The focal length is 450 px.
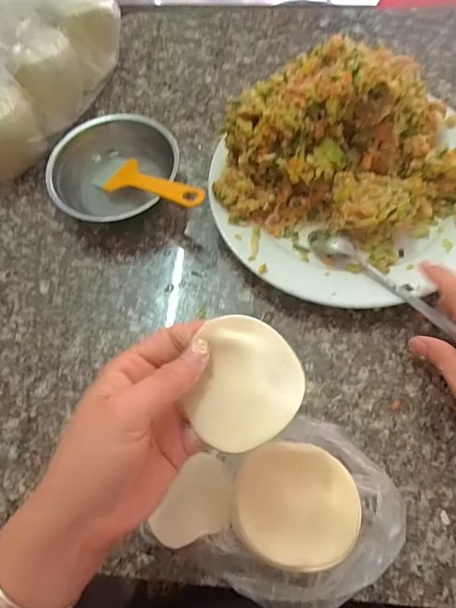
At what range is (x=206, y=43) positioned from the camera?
1.737 ft

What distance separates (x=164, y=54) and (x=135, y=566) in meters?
0.521

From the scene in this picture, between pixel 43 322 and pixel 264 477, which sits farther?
pixel 43 322

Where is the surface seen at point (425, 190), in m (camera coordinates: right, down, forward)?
(0.170, -0.097, 0.389)

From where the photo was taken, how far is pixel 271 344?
240 millimetres

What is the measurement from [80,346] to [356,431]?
235mm

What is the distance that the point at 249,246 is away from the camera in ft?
1.266

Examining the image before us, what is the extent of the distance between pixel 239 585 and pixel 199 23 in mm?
581

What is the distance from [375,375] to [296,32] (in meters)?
0.410

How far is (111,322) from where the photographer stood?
15.44 inches

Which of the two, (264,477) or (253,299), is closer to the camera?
(264,477)

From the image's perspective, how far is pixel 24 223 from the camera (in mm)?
445

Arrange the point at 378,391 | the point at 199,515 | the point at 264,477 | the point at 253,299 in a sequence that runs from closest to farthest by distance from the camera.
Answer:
the point at 264,477, the point at 199,515, the point at 378,391, the point at 253,299

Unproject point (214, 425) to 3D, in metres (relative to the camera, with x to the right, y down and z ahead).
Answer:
(-0.007, 0.064, 0.238)

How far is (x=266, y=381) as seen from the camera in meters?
0.230

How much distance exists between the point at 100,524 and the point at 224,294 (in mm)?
218

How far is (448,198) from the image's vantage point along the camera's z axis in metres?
0.389

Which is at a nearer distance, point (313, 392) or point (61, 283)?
point (313, 392)

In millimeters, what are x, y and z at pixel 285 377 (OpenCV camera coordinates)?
(30, 38, 234)

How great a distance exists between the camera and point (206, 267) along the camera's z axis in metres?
0.407

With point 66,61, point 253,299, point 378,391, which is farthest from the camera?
point 66,61

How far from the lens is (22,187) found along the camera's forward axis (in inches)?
18.19

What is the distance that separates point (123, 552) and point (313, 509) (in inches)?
5.61
